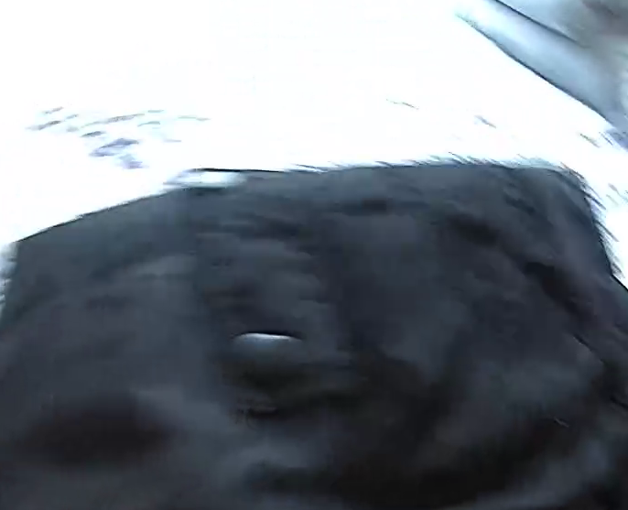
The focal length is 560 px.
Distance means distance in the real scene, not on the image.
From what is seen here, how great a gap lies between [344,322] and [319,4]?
3.186 feet

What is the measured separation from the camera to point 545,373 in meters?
0.195

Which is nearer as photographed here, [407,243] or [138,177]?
[407,243]

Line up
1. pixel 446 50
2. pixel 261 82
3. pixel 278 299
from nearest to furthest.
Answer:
pixel 278 299 < pixel 261 82 < pixel 446 50

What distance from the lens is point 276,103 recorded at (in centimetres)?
56.3

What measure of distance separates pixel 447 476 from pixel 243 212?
0.437 feet

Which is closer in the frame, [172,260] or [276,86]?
[172,260]

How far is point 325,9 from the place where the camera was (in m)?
0.993

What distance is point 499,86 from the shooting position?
858 mm

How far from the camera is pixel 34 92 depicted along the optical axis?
49.4 cm

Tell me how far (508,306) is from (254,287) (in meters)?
0.097

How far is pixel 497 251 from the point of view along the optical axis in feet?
0.750

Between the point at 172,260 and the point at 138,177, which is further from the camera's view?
the point at 138,177

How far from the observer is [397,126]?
0.585 meters

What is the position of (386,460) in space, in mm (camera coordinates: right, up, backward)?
(24, -64, -171)

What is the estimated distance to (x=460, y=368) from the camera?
19.1 cm

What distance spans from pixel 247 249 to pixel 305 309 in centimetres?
3.7

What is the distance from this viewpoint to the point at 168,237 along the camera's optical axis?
9.09 inches

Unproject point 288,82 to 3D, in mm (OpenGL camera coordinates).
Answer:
(-26, 197, -625)

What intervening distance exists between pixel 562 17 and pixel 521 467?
3.246ft

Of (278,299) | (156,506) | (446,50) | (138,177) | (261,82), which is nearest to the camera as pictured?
(156,506)

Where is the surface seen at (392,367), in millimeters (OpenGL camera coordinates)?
(27, -38, -190)

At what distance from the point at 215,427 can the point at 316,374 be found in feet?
0.126
